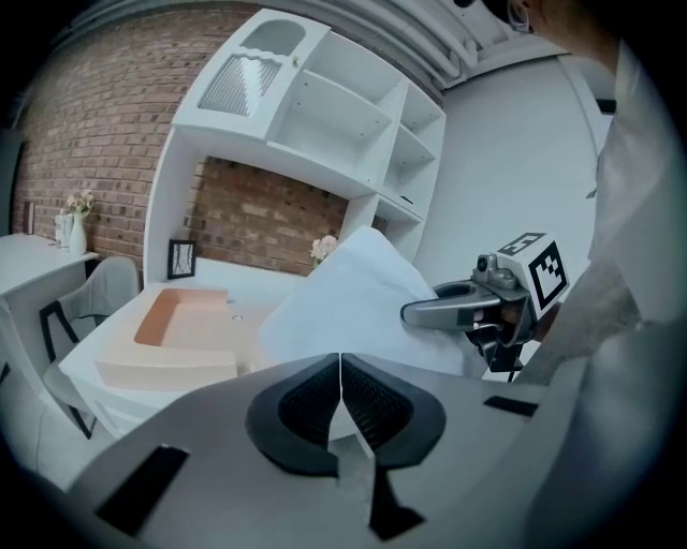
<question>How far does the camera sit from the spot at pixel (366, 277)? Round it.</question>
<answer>18 cm, roughly.</answer>
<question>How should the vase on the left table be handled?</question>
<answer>gently, keeping it upright</answer>
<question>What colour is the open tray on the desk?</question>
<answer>peach</answer>
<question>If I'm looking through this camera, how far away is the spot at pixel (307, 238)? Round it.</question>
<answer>Close to 82 cm.</answer>
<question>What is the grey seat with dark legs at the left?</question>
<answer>a chair</answer>
